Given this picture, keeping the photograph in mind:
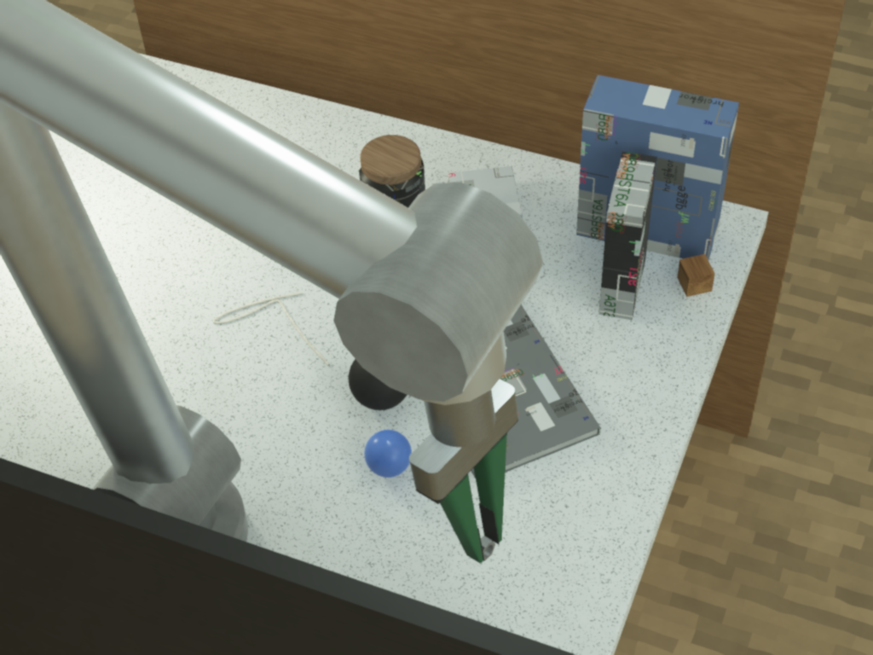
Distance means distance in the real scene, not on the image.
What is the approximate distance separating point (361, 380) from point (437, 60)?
776mm

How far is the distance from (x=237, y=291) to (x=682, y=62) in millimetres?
707

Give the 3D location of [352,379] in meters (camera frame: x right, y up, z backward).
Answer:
(-0.086, -0.054, -1.532)

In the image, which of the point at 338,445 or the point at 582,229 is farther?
the point at 582,229

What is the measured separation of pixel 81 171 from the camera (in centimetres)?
180.8

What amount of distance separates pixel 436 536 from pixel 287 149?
1.983 feet

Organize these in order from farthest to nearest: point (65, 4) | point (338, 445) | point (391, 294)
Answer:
point (65, 4) → point (338, 445) → point (391, 294)

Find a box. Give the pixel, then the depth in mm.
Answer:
(627, 234), 1529 mm

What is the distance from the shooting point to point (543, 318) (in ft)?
5.371

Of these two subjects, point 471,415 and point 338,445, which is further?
point 338,445

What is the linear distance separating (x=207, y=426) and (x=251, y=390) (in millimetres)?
206

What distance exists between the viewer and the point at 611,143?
1.587 m

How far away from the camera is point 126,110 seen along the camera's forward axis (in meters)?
0.957

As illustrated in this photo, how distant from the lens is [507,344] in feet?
5.245

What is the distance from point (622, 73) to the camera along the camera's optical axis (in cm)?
204.2

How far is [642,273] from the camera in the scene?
1.668m

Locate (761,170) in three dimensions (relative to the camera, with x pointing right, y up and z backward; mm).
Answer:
(454, 219, -2077)

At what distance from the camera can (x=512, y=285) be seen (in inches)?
37.59
